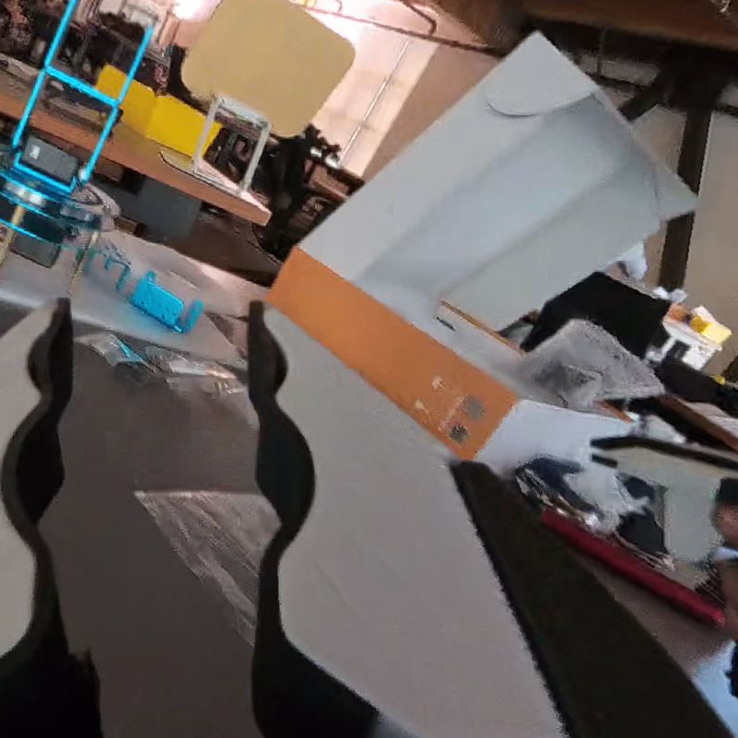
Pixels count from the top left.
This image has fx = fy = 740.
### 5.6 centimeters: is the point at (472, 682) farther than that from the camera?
yes

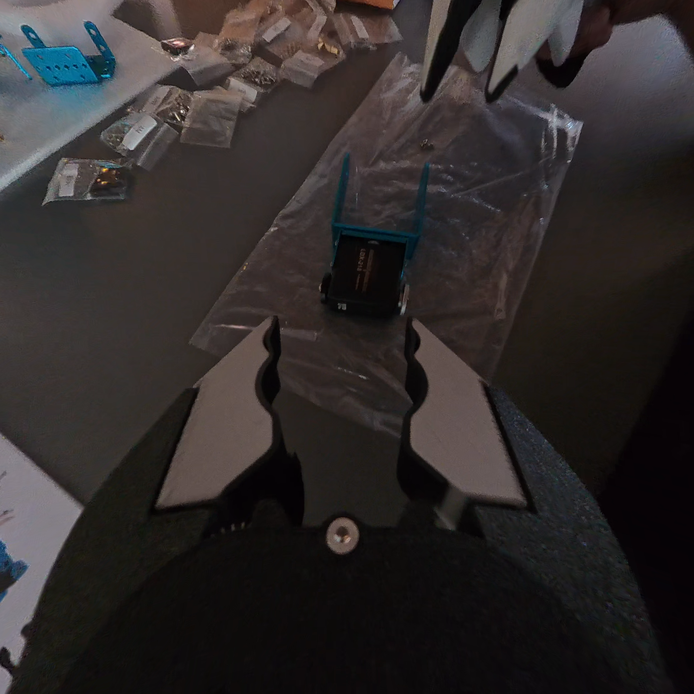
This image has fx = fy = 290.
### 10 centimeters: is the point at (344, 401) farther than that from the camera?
yes

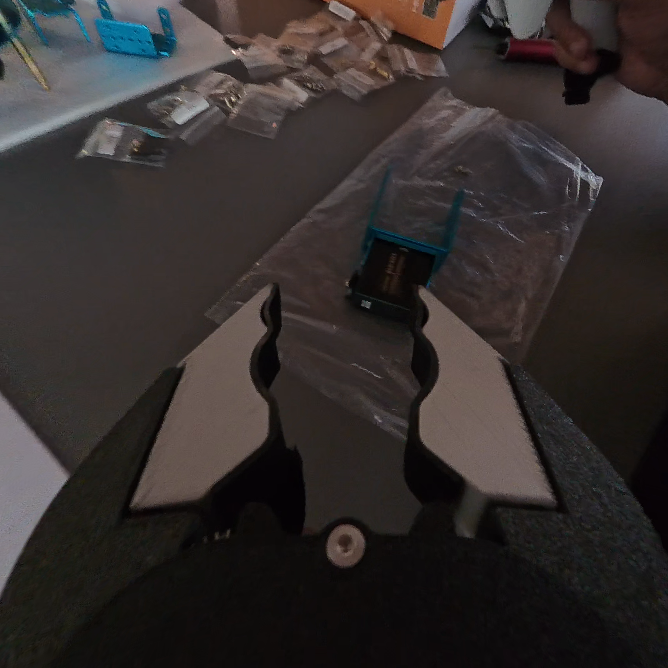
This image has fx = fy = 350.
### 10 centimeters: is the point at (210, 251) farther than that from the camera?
yes

